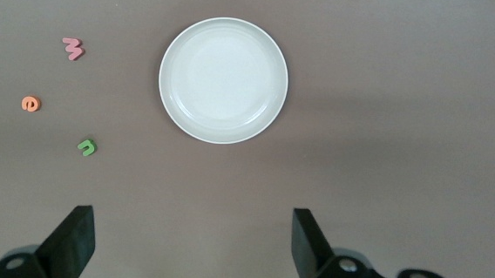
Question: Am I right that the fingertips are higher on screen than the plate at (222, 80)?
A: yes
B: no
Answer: B

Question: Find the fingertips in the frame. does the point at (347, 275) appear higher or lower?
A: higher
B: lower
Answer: B

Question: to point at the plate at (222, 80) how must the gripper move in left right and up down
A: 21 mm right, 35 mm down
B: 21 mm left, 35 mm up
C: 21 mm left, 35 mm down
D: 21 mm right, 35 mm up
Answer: D

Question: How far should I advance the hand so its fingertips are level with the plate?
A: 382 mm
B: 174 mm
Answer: A

